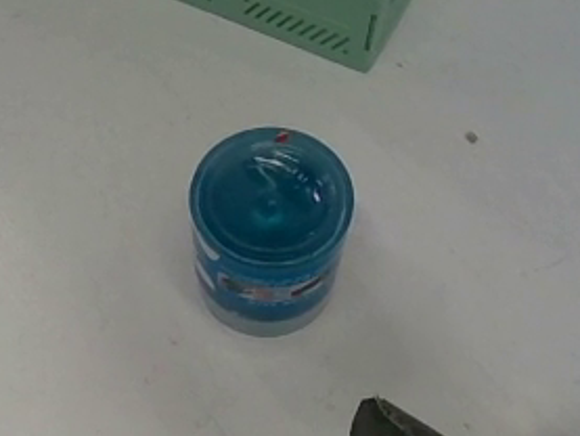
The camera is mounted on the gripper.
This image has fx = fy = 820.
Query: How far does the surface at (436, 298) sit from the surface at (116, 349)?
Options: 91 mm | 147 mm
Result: 147 mm
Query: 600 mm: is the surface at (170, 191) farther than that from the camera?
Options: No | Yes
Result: No
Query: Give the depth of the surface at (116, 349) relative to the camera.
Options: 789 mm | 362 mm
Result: 362 mm
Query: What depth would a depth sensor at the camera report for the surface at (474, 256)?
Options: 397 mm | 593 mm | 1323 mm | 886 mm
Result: 397 mm
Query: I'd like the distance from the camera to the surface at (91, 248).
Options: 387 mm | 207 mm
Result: 387 mm
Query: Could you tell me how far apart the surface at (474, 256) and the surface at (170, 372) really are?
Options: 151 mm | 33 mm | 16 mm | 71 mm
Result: 151 mm
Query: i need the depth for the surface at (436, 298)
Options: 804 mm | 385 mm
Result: 385 mm
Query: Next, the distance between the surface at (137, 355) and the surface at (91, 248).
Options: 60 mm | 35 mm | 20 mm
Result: 60 mm
